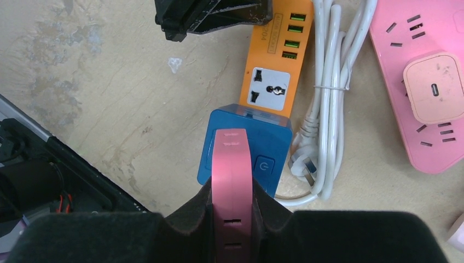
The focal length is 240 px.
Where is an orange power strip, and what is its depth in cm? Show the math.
Position in the image: (280, 38)
Edges: (250, 46), (303, 59)
Apparent span = sqrt((303 - 250)^2 + (59 - 46)^2) = 55 px
Real span: about 4.8 cm
Distance from the camera = focal length * real span / apparent span = 240 * 4.8 / 55 = 20.9 cm
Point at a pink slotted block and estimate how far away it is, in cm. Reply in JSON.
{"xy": [434, 145], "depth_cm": 18.9}
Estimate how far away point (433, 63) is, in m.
0.14
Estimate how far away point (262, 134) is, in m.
0.16
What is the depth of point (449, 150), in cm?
18.5
